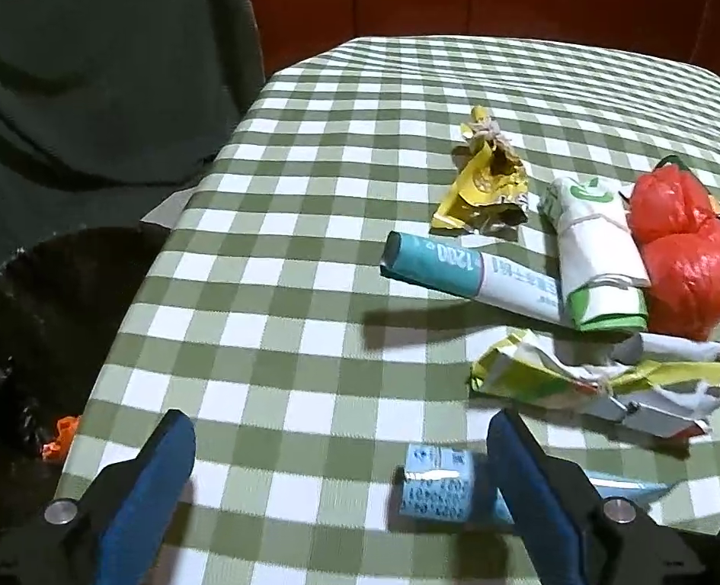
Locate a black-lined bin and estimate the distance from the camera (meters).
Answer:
(36,368), 0.290 meters

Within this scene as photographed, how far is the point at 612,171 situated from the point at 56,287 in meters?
0.38

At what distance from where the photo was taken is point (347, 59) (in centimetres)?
34.6

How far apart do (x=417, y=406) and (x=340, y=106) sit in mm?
198

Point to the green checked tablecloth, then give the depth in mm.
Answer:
(311, 278), 179 mm

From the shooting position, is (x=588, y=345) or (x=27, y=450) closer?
(x=588, y=345)

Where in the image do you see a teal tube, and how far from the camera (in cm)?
(468,274), 14.6 cm

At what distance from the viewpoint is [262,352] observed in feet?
0.52

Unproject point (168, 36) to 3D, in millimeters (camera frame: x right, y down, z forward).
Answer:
(-478, -649, 990)

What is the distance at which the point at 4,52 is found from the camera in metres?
0.84

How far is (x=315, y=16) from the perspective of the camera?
42.80 inches

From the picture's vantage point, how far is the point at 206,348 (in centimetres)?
15.7

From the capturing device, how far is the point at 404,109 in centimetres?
26.3

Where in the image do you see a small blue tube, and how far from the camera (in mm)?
(436,482), 114 mm

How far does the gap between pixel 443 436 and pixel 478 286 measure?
0.160ft

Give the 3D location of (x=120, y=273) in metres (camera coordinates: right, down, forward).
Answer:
(-0.171, -0.014, 0.306)

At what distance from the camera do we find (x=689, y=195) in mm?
161

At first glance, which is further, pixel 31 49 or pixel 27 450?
pixel 31 49

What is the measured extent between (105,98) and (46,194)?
1.099ft

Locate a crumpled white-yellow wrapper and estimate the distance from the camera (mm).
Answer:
(608, 379), 131 mm

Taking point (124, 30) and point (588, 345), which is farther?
point (124, 30)

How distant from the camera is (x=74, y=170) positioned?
1099 mm

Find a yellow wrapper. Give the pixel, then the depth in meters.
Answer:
(484, 181), 0.195 meters
